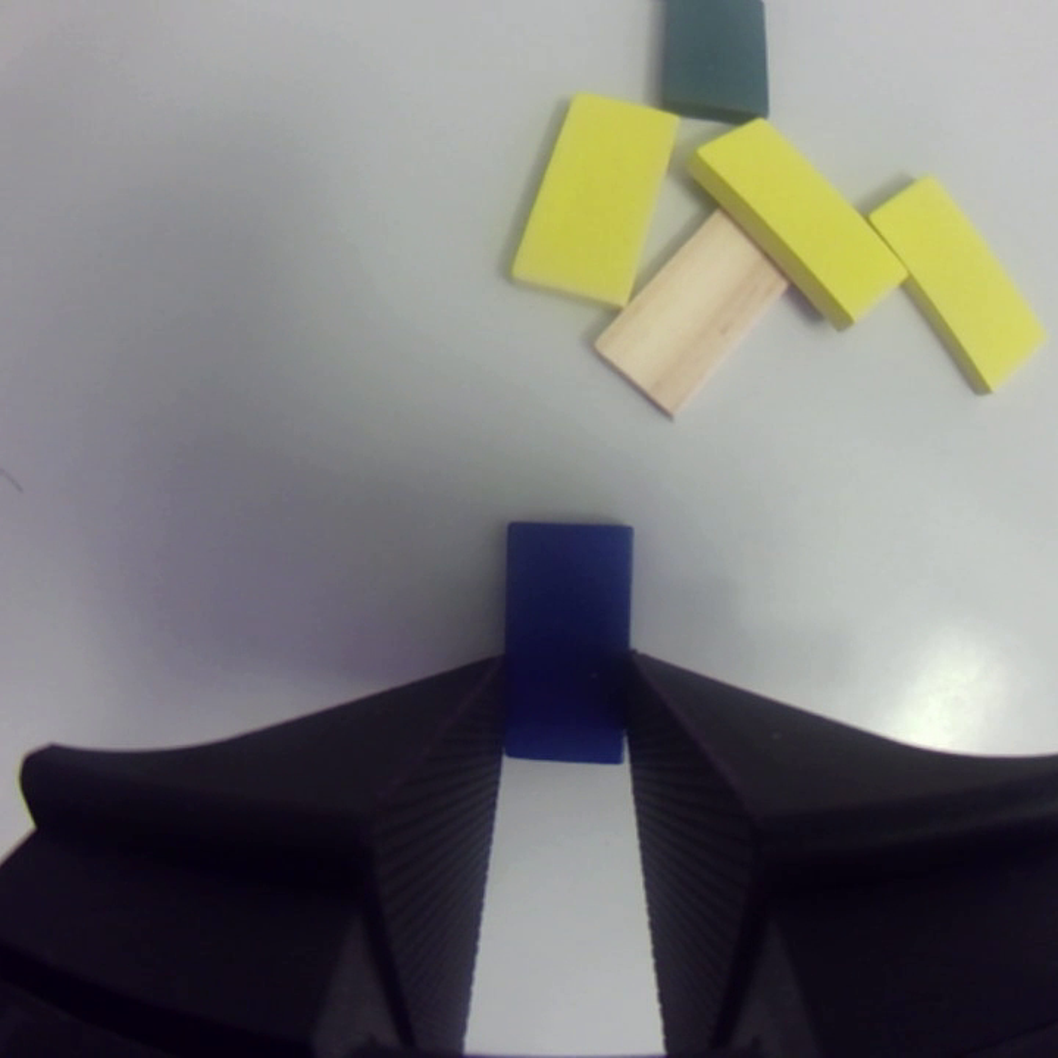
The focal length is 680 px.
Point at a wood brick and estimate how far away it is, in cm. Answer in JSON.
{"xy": [688, 315], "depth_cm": 11.3}
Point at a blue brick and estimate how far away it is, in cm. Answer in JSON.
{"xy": [569, 588], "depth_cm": 12.4}
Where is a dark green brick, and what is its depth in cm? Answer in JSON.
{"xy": [716, 58], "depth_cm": 11.2}
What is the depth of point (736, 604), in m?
0.116
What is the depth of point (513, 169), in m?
0.119
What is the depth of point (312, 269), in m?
0.119
